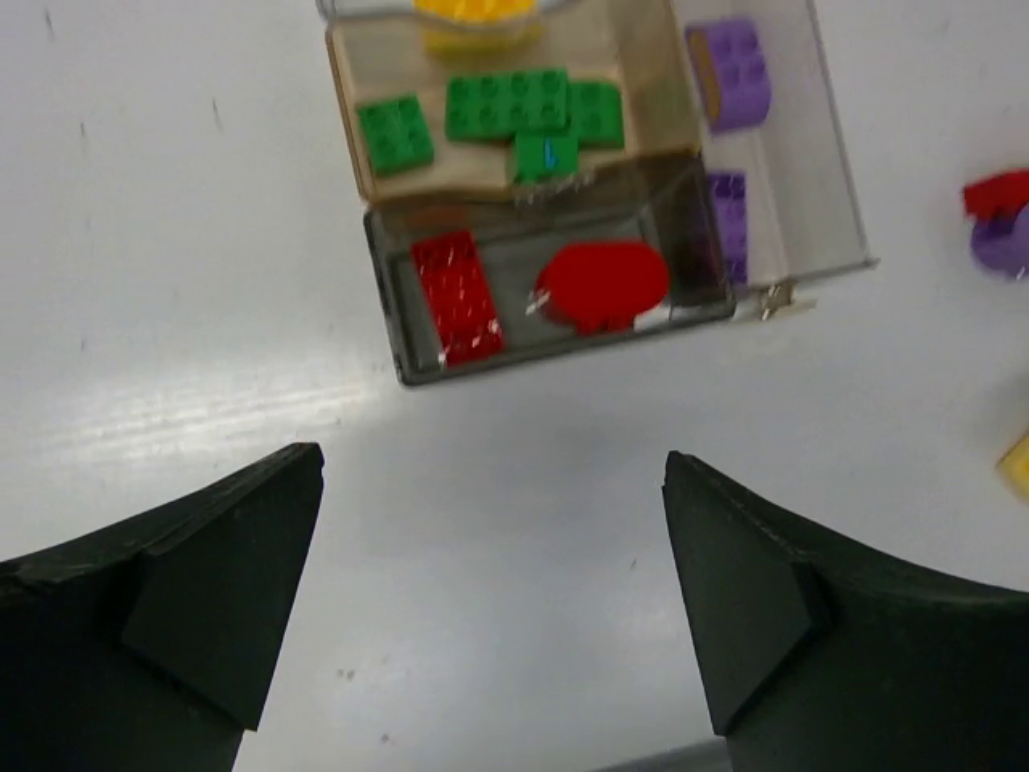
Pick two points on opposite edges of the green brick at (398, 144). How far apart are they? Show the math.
Real size ≈ 3.4 cm
Endpoints: (387, 101), (405, 170)
Size in pixels = √((405 - 387)² + (170 - 101)²) = 71 px
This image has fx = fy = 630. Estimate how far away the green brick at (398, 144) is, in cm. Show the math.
Distance = focal length × real size / size in pixels = 630 × 3.4 / 71 = 30.2 cm
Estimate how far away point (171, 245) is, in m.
0.317
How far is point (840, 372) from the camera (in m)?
0.376
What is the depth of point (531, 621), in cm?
34.3
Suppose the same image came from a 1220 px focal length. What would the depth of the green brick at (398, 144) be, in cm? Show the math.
Distance = focal length × real size / size in pixels = 1220 × 3.4 / 71 = 58.4 cm
